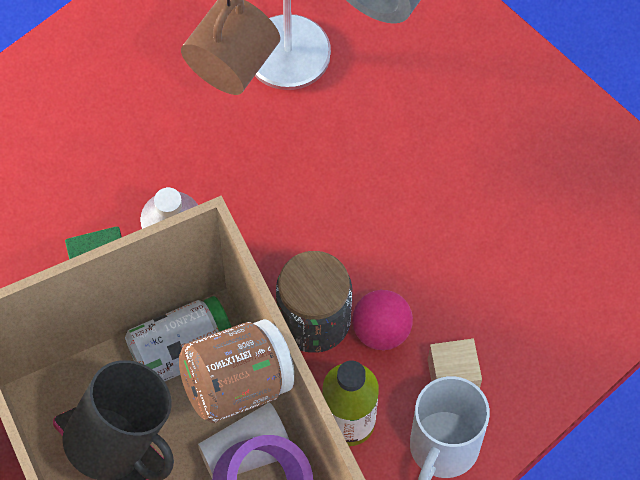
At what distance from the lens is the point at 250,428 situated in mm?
1791

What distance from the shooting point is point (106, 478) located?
1.737 meters

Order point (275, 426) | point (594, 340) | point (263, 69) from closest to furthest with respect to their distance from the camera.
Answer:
point (275, 426)
point (594, 340)
point (263, 69)

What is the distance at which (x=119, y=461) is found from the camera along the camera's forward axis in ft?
5.604

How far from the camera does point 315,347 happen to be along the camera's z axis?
1876 millimetres

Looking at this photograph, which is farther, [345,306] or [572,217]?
[572,217]

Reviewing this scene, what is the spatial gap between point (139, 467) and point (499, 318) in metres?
0.466

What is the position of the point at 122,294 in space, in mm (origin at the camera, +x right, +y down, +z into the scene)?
(-219, 60, 1812)

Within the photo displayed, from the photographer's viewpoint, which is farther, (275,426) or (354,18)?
(354,18)

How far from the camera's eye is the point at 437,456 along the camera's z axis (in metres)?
1.749

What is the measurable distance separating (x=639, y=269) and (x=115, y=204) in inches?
24.90

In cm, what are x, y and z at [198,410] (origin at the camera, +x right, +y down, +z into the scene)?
(-12.4, 17.4, 167.4)

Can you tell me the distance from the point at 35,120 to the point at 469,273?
1.865 ft

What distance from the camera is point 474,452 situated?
1784 millimetres

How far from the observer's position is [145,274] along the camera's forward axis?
1794 millimetres

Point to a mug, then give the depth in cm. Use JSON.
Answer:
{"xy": [448, 422], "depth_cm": 185.8}

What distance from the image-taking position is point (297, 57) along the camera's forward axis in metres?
2.050

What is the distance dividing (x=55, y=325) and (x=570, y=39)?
1454mm
